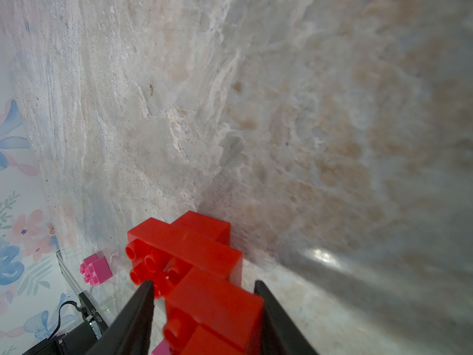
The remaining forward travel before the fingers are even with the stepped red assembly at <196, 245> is 1.0 centimeters.
